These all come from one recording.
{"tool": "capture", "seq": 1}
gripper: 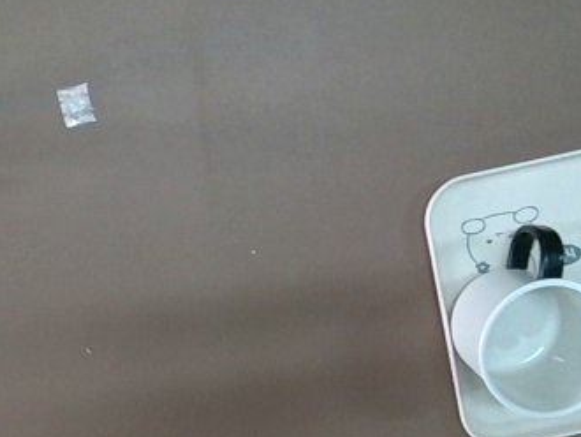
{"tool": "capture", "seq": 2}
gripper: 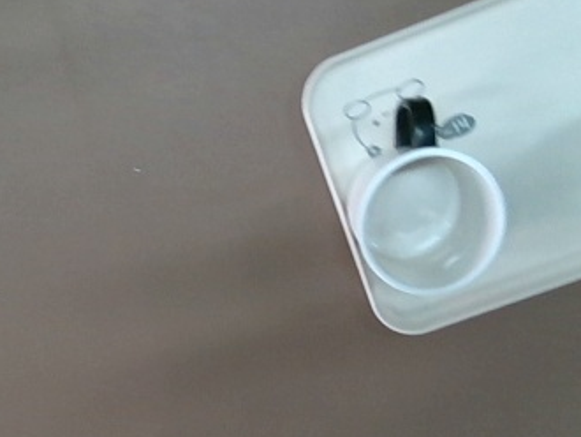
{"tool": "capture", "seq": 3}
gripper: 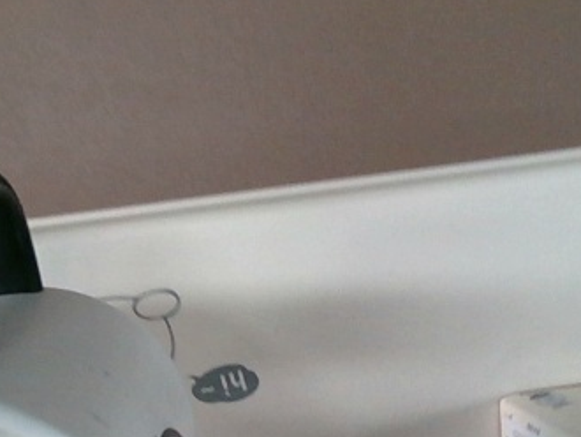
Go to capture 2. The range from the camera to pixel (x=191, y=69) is 509 millimeters.
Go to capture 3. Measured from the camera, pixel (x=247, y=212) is 284 millimeters away.
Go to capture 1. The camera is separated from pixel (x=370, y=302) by 545 millimeters.
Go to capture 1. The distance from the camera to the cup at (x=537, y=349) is 557 millimeters.
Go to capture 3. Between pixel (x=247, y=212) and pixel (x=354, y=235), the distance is 46 millimeters.
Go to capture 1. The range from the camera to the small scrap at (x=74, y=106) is 517 millimeters.
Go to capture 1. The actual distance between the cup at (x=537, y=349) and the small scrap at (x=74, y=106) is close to 411 millimeters.
